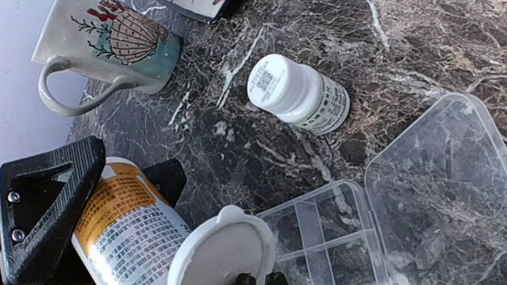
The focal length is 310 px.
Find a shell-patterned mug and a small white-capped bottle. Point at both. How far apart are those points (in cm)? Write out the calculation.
Shell-patterned mug: pixel (95, 38), depth ≈ 24.6 cm
Small white-capped bottle: pixel (284, 88), depth ≈ 13.1 cm
Gap in the image plane ≈ 16.8 cm
Depth gap = 24.6 - 13.1 = 11.5 cm
Total distance = sqrt(gap in the image plane^2 + depth gap^2) = sqrt(16.8^2 + 11.5^2) = 20.4 cm
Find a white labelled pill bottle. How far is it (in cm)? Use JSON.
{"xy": [127, 237], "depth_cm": 10.6}
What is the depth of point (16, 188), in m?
0.124
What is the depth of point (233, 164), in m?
0.213
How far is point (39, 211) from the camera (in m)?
0.127
